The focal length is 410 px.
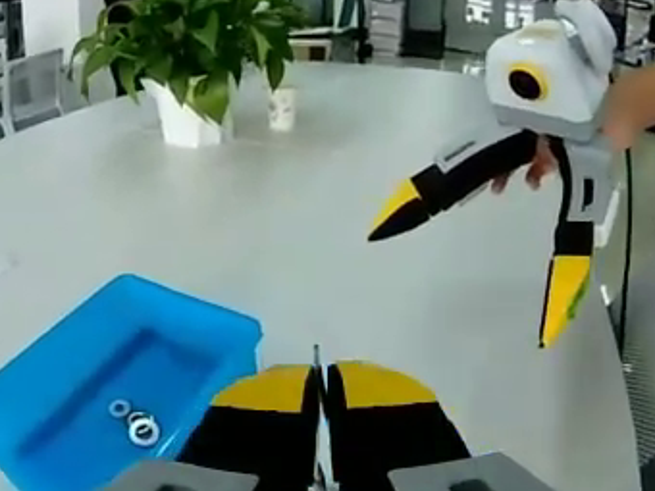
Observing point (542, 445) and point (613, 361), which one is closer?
point (542, 445)

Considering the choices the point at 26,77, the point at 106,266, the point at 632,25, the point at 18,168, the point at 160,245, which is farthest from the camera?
the point at 632,25

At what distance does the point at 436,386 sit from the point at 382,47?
5616 millimetres

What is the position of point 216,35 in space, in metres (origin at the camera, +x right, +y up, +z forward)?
(-0.147, 0.272, 0.470)

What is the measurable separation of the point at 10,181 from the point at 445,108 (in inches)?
38.04

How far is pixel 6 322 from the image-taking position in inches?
10.85

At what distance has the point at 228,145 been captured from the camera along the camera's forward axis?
2.238 feet

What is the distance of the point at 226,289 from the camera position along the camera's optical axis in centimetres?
34.7

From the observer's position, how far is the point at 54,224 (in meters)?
0.425

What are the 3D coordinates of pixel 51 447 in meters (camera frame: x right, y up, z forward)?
(-0.169, -0.136, 0.189)

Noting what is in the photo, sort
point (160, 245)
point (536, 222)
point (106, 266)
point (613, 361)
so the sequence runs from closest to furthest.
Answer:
point (613, 361), point (106, 266), point (160, 245), point (536, 222)

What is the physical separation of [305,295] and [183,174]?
32.8cm

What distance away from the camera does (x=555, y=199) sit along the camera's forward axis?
50.4 centimetres

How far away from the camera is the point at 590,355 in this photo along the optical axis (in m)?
0.265

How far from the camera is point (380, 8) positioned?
4.796 m

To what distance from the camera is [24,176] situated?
552 millimetres

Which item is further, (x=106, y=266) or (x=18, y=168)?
(x=18, y=168)

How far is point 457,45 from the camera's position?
16.092ft

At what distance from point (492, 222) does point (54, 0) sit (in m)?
3.412

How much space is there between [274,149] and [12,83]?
6.955ft

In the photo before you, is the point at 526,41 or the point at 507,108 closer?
the point at 526,41

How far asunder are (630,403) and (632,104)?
0.215 metres

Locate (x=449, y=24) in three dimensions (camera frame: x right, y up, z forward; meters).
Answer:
(1.713, 2.974, 4.796)
